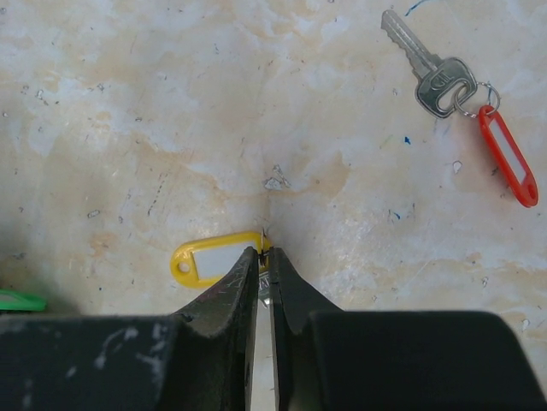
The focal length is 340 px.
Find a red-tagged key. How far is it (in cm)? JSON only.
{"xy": [509, 158], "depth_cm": 14.2}
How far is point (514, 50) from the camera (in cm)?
14.5
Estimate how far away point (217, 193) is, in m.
0.15
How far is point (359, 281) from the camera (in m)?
0.16
